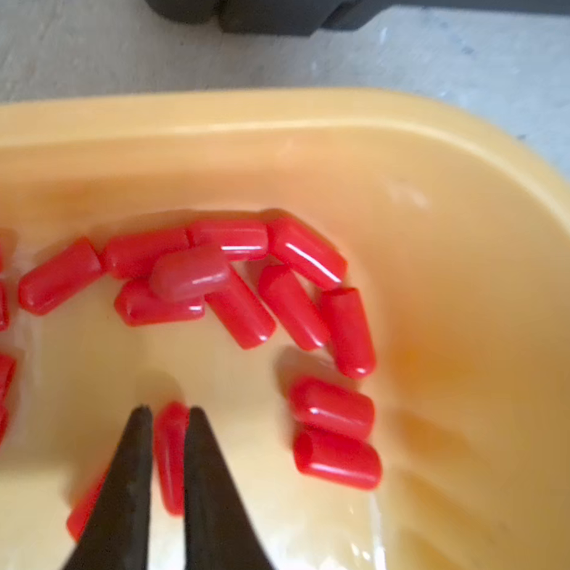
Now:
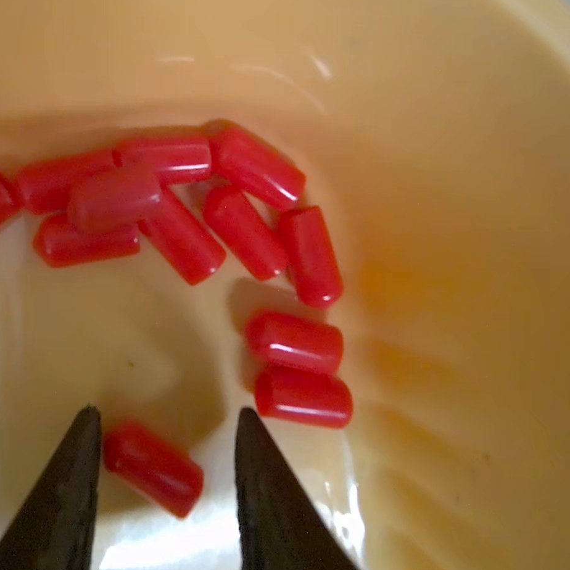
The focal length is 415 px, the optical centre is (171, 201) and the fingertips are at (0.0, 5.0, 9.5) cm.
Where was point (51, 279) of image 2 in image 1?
[127, 335]
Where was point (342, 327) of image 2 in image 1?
[374, 398]
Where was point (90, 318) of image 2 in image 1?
[156, 372]
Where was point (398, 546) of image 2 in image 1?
out of view
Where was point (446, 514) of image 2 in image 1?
out of view
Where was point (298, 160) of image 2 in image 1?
[342, 247]
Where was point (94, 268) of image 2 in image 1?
[163, 328]
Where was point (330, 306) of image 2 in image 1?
[364, 377]
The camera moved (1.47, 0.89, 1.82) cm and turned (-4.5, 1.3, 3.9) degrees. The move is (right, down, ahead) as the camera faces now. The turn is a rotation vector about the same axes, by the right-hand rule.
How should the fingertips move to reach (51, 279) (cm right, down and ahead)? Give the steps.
In image 1: (127, 335)
Lens distortion: small
With the camera's turn undone = (127, 335) rotated by (4.5, -1.3, -3.9) degrees = (126, 303)
Parallax in x = 126 - 51 = 75 px
Pixels from centre = 126 - 171 = -45 px
Depth = (focal length * move right - pixels from centre * move ahead) / parallax = (415 * 1.47 - (-45) * 1.82) / 75 = (610.05 - (-81.9)) / 75 = 691.95 / 75 = 9.2 cm
Right of the camera = (x - centre x) * depth / focal length = (51 - 171) * 9.2 / 415 = -2.7 cm
Down from the camera = (y - centre y) * depth / focal length = (279 - 201) * 9.2 / 415 = 1.7 cm
Offset = (right, down, depth) - fingertips = (-2.7, 1.7, 9.2) - (0.0, 5.0, 9.5) = (-2.7, -3.3, -0.3) cm
Between the fingers? no
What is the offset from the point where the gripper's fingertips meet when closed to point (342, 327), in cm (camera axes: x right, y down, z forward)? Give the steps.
In image 1: (374, 398)
Lens distortion: small
With the camera's turn undone = (374, 398) rotated by (4.5, -1.3, -3.9) degrees = (368, 344)
Parallax in x = 368 - 342 = 26 px
Pixels from centre = 368 - 171 = 197 px
Depth = (focal length * move right - pixels from centre * move ahead) / parallax = (415 * 1.47 - 197 * 1.82) / 26 = (610.05 - 358.54) / 26 = 251.51 / 26 = 9.7 cm
Right of the camera = (x - centre x) * depth / focal length = (342 - 171) * 9.7 / 415 = 4.0 cm
Down from the camera = (y - centre y) * depth / focal length = (327 - 201) * 9.7 / 415 = 2.9 cm
Offset = (right, down, depth) - fingertips = (4.0, 2.9, 9.7) - (0.0, 5.0, 9.5) = (4.0, -2.1, 0.2) cm
Between the fingers? no
